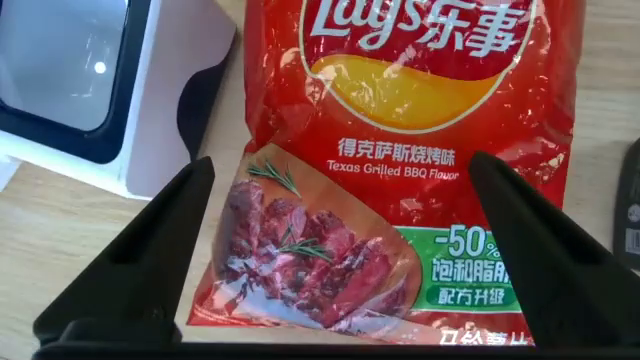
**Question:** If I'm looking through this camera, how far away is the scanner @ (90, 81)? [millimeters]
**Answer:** Close to 141 mm.

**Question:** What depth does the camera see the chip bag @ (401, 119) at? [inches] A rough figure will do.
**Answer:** It's about 5 in away.

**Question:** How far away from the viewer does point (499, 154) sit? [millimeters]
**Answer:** Roughly 126 mm.

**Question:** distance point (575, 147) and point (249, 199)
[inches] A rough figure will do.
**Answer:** approx 7 in

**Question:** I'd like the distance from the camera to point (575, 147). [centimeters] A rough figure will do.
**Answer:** 17 cm or so.

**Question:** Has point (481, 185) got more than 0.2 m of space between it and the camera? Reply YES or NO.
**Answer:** NO

